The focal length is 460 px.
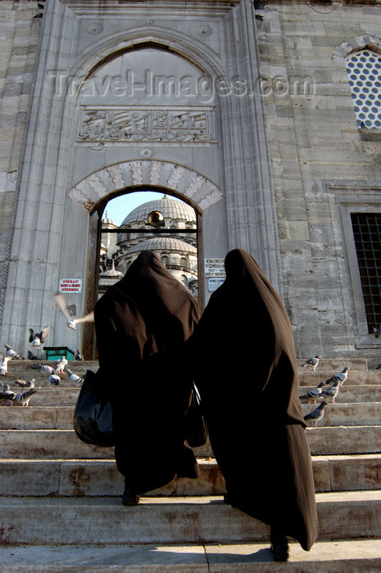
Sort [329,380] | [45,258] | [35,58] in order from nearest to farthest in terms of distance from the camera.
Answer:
1. [329,380]
2. [45,258]
3. [35,58]

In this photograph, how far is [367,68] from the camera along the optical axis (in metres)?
9.62

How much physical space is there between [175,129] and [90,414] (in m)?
6.95

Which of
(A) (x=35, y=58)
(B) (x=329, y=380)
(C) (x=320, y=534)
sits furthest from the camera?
(A) (x=35, y=58)

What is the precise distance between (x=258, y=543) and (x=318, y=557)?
390mm

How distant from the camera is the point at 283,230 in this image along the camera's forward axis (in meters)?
8.05

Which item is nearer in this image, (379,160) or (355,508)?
(355,508)

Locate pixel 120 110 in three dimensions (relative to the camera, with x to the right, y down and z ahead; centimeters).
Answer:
(-133, -333, 862)

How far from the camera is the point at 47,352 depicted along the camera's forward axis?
6820 mm

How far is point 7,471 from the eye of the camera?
9.78 ft

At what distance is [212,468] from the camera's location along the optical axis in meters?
2.92

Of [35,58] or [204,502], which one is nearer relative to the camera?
[204,502]

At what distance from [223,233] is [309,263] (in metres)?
1.57

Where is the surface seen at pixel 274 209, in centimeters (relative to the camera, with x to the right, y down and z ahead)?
(147, -134, 798)

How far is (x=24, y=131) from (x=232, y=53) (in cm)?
428

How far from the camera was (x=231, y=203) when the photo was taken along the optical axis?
8062 millimetres

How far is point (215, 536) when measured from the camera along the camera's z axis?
7.96 feet

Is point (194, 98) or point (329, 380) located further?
point (194, 98)

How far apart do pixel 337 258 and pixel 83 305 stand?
14.6ft

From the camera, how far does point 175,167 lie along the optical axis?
8273 mm

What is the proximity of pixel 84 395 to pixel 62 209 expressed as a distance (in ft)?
18.8

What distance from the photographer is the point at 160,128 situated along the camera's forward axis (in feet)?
28.0

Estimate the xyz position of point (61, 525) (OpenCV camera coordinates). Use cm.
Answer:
(-69, 127, 243)
